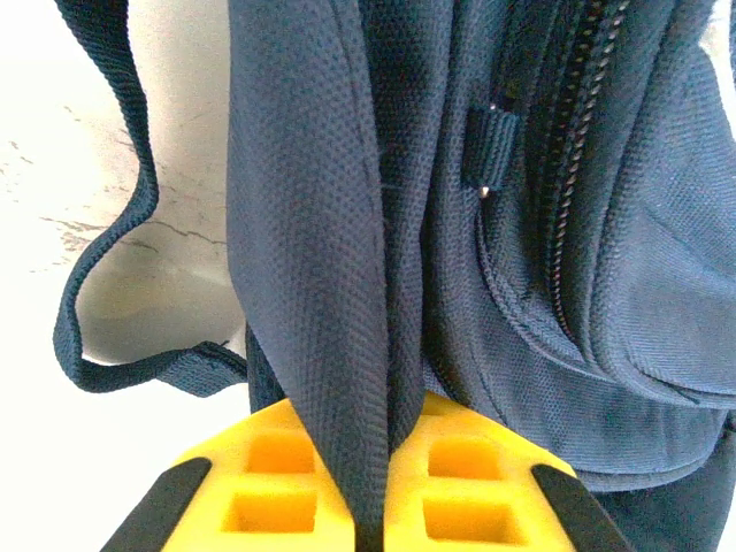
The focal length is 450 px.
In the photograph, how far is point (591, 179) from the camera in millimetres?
91

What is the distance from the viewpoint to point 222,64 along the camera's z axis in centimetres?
11.7

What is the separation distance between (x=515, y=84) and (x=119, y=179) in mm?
93

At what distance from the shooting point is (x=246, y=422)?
75 mm

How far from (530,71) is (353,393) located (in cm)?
7.1

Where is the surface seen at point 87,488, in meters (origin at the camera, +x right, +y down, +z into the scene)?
(-0.072, 0.056, 0.116)

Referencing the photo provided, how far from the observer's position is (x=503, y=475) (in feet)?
0.203

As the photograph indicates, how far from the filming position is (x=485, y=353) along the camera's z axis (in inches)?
4.04

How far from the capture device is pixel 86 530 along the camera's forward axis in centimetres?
11.7

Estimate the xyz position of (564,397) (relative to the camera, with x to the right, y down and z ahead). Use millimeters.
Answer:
(55, 34, 122)

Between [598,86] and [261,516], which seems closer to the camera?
[261,516]

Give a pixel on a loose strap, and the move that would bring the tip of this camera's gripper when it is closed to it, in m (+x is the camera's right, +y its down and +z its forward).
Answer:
(69, 327), offset (-0.068, -0.018, 0.005)

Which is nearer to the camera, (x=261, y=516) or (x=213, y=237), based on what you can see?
(x=261, y=516)

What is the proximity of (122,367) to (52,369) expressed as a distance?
1.5 centimetres

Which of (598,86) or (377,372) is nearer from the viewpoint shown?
(377,372)

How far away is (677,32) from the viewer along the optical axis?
77 millimetres

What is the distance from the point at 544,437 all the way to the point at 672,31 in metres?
0.097

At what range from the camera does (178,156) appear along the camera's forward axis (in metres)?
0.115
